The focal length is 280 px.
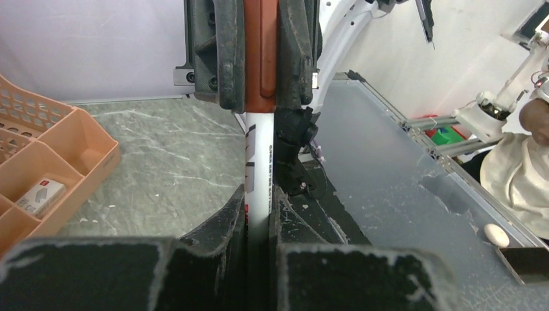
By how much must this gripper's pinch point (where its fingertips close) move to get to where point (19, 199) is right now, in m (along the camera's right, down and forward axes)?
(-0.322, 0.037, 0.208)

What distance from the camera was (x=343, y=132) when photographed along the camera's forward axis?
743mm

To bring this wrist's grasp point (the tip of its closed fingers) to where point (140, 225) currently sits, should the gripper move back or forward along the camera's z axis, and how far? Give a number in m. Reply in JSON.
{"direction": "forward", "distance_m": 0.272}

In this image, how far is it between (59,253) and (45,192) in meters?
0.440

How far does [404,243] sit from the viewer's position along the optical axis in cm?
53.6

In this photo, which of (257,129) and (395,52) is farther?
(395,52)

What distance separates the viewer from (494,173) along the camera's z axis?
93.6cm

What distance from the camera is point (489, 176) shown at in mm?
938

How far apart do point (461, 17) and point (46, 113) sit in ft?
6.006

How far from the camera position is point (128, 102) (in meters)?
0.595

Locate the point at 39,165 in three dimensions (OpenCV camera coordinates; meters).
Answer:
(-0.324, 0.011, 0.382)

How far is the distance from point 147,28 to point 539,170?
116.8 centimetres

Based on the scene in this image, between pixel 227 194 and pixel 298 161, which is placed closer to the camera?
pixel 227 194

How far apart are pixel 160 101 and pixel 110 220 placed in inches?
12.11

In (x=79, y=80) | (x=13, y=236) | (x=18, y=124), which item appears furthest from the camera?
(x=79, y=80)

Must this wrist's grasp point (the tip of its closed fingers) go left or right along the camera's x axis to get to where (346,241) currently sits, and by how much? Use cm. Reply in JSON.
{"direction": "right", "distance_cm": 13.7}

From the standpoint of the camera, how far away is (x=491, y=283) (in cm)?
53.1

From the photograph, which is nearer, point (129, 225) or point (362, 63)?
point (129, 225)

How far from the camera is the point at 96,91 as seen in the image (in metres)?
0.607

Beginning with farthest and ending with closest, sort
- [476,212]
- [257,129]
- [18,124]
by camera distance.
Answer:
[476,212] > [18,124] > [257,129]

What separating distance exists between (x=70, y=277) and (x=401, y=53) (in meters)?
1.616

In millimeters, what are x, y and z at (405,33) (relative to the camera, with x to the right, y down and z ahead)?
(618, -580, 1299)

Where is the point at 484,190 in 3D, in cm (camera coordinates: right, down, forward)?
(56.2, 9.0, 73.8)

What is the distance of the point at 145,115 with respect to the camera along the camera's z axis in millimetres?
582

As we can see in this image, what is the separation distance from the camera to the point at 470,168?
96.3cm

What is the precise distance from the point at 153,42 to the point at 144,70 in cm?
7.0

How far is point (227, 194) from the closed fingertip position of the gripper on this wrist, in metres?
0.367
